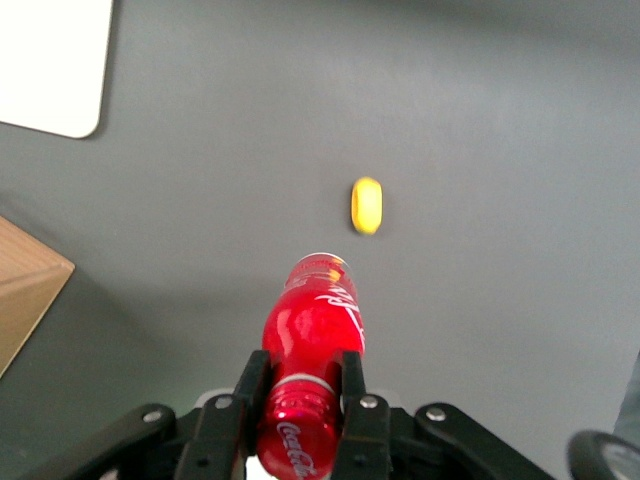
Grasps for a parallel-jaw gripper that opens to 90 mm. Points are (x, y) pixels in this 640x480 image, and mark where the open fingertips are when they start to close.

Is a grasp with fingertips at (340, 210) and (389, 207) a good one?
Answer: Yes

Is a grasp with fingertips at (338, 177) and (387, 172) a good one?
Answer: No

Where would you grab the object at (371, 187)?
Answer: [[345, 206], [384, 205]]

